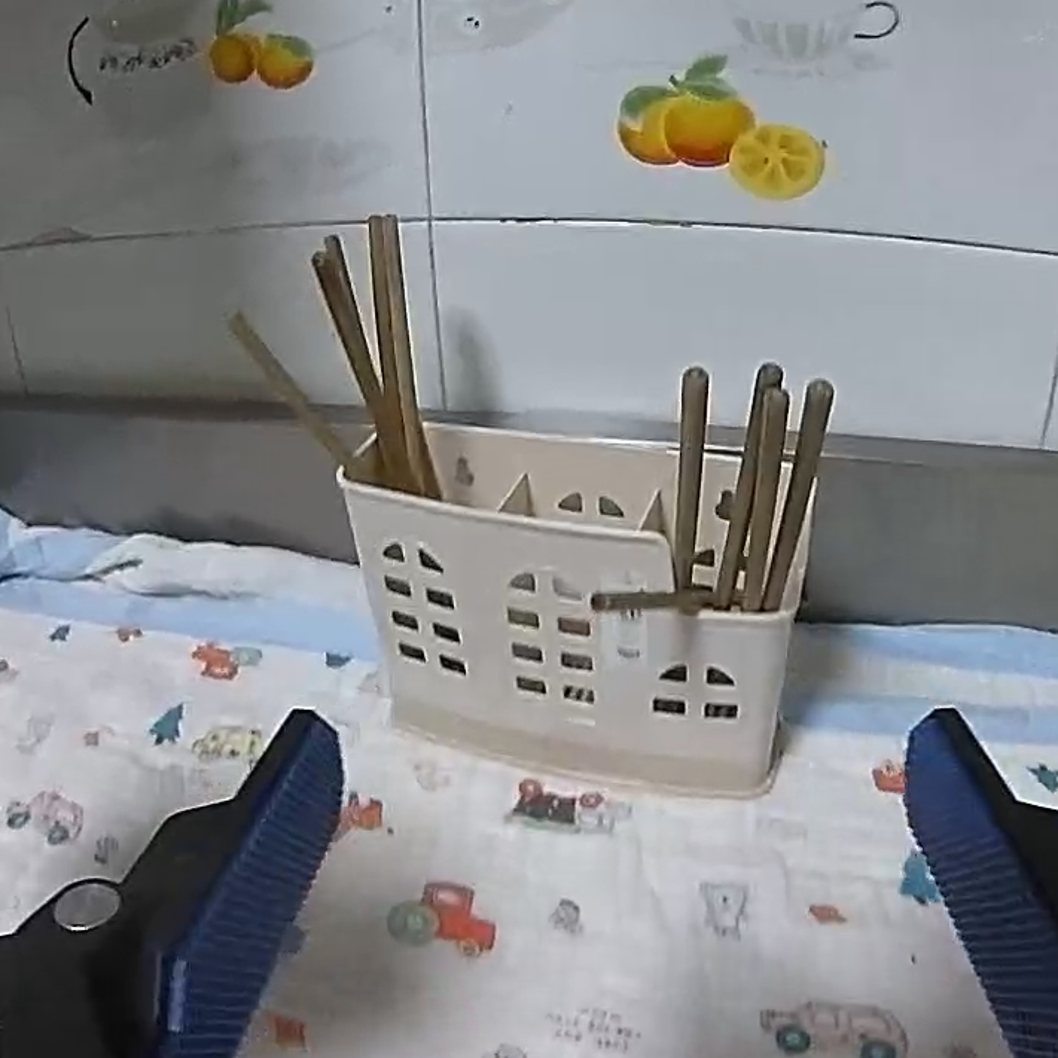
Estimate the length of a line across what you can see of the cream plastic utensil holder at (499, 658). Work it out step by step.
Physical size ≈ 15.2 cm
Edges: (539, 763), (585, 441)
Size in pixels = √((585 - 539)² + (763 - 441)²) = 325 px
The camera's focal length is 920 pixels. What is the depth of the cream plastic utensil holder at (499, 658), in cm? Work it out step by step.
Depth = focal length × physical size / size in pixels = 920 × 15.2 / 325 = 43.0 cm
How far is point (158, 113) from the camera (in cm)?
44.7
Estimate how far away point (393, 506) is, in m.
0.37
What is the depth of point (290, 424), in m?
0.50
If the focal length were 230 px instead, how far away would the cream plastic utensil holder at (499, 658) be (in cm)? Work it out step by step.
Depth = focal length × physical size / size in pixels = 230 × 15.2 / 325 = 10.8 cm
